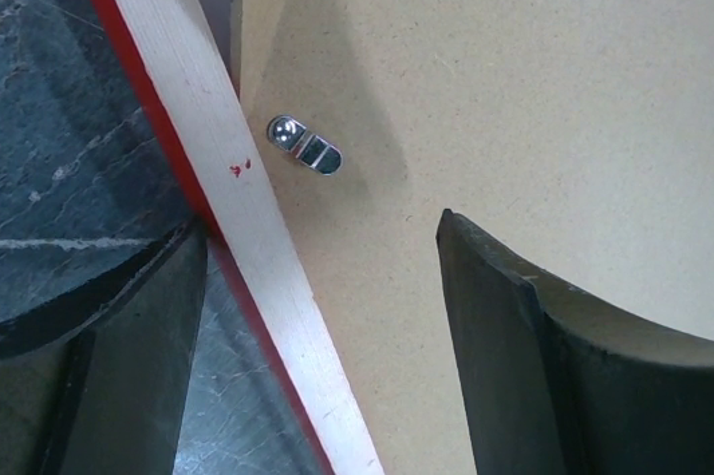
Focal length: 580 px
In the pointing direction, the distance still to close between the jaws and the small metal clip at x=288, y=134 is 1.6cm.
The left/right gap between the gripper fingers and the small metal clip at x=288, y=134 measures 0.9cm left.
